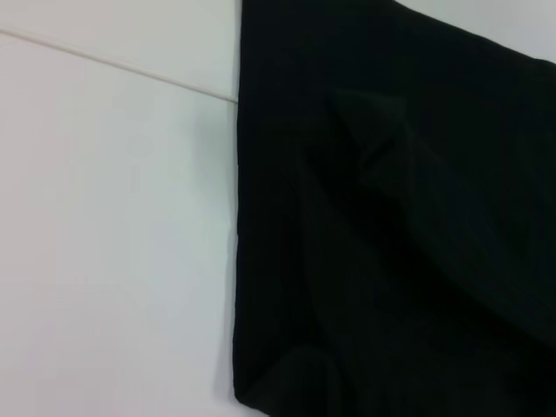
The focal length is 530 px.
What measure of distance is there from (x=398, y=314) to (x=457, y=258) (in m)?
0.054

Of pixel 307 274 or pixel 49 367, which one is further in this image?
pixel 307 274

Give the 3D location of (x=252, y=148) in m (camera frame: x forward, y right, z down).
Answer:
(0.271, -0.010, -0.032)

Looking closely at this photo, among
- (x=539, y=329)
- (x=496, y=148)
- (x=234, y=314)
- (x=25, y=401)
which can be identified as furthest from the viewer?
(x=496, y=148)

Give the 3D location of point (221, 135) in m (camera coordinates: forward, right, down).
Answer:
(0.270, -0.026, -0.039)

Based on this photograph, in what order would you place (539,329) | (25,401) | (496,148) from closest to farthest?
(25,401)
(539,329)
(496,148)

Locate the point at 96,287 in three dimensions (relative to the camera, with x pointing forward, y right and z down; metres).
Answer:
(0.202, -0.066, 0.029)

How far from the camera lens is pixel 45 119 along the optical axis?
232 mm

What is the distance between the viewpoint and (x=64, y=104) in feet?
0.788

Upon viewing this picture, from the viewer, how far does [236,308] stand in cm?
21.9

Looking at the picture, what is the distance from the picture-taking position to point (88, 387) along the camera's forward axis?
7.17 inches

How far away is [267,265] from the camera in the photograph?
0.237 meters

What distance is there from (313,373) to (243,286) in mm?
46

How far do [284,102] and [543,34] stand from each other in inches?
13.12

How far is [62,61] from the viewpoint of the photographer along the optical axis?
0.831 ft

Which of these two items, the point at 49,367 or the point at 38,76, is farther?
the point at 38,76

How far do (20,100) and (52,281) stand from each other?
0.087 metres

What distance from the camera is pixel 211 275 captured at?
224 millimetres

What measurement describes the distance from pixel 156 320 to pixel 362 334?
0.300 feet

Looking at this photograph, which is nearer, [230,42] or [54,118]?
[54,118]

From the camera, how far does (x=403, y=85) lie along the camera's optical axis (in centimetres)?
35.9

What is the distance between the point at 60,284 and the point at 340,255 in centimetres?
12.5

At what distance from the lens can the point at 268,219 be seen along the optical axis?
250 millimetres
